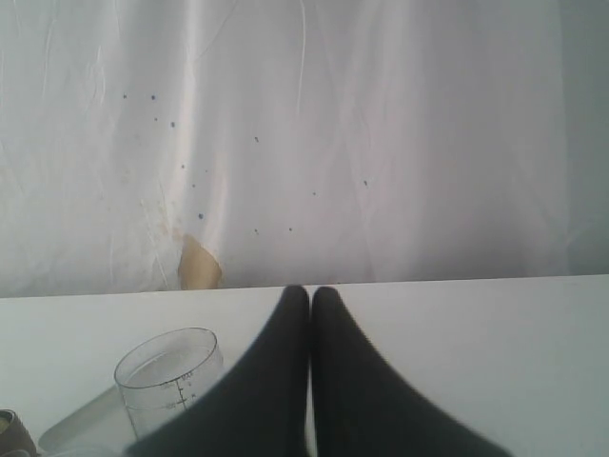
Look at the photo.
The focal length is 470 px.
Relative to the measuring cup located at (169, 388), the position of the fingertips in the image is higher.
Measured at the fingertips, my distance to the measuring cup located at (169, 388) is 0.341 meters.
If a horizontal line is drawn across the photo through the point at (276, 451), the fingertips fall above it.
